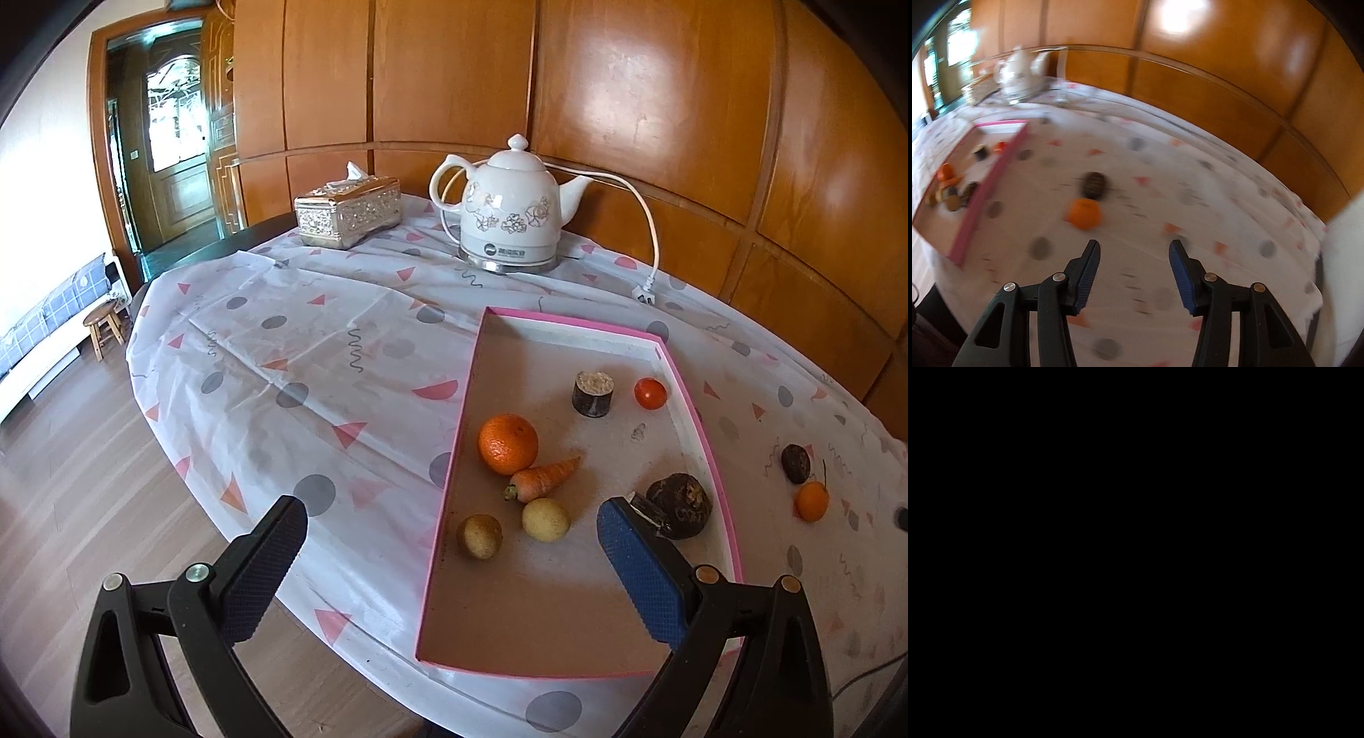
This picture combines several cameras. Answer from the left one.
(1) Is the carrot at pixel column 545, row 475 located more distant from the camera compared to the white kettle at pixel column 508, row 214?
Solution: no
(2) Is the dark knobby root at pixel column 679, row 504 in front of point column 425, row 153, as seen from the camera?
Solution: yes
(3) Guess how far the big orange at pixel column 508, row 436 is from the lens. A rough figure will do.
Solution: ~21 cm
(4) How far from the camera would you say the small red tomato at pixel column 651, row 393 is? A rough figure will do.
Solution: ~26 cm
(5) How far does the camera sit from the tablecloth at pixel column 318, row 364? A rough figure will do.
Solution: ~31 cm
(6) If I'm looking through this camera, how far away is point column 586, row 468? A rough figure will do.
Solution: ~23 cm
